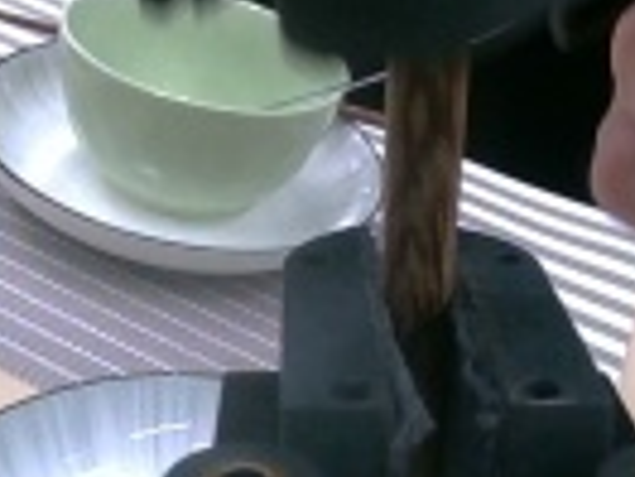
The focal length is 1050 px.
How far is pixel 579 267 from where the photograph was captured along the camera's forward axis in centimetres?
51.4

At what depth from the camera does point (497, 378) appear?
0.08 m

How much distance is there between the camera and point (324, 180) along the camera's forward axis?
472 mm

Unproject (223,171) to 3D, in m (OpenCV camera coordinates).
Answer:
(-0.037, -0.026, 0.411)

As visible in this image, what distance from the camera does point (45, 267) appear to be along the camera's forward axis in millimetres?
398

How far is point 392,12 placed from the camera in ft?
0.21

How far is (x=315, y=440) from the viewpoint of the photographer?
0.08 metres

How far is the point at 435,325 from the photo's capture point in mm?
94

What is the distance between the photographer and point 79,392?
0.29 m

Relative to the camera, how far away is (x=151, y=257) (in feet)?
1.28

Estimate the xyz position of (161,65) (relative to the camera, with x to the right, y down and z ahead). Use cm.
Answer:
(-7.1, -7.9, 47.6)

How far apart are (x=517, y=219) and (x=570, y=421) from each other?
0.47m

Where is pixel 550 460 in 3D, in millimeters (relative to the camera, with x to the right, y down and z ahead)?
(17, 17, 78)
